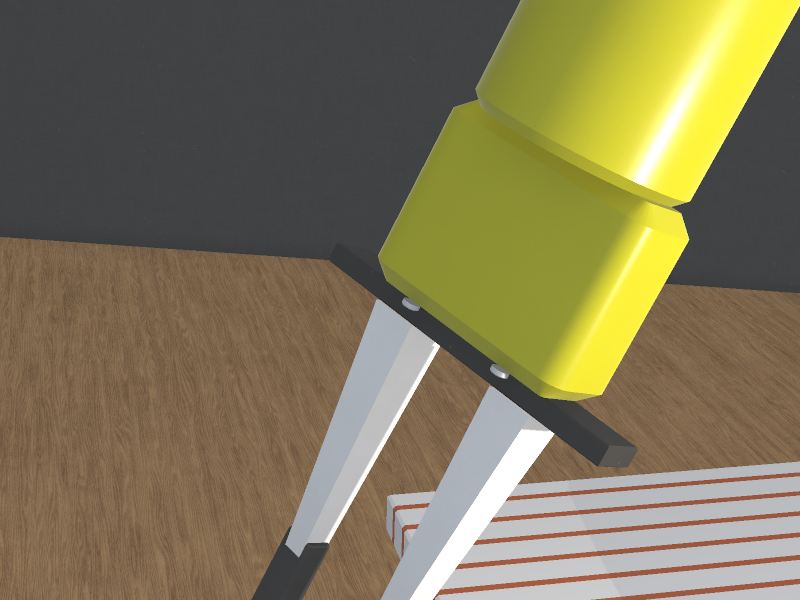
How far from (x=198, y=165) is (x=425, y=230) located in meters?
3.932

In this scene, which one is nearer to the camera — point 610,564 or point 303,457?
point 610,564

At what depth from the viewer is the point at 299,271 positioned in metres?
4.182

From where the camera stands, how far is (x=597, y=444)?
34.9 centimetres

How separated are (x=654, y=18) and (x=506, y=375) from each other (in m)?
0.094

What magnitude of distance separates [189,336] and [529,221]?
11.039 ft

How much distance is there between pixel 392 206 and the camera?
13.799ft

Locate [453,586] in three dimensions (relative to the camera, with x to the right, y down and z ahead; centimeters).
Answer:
(3.4, 18.1, 92.5)

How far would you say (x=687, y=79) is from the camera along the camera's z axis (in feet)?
1.104

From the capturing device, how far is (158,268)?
4.174 metres

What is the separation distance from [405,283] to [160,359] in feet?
10.496

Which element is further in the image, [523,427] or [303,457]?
[303,457]

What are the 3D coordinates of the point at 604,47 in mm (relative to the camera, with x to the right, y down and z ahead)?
(47, -58, 335)

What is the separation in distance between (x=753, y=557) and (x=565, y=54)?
69.9cm

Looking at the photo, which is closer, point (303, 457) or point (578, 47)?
point (578, 47)

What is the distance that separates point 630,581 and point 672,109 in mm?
645

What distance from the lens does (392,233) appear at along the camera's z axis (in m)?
0.388

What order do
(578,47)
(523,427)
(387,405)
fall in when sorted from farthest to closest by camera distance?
(387,405)
(523,427)
(578,47)

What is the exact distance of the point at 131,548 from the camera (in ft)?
8.741

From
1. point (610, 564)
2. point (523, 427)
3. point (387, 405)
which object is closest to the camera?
point (523, 427)

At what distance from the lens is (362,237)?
167.32 inches

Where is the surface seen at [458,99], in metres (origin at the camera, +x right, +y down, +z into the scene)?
(0.163, -0.559, 4.075)

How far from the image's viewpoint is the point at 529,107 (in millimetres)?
344
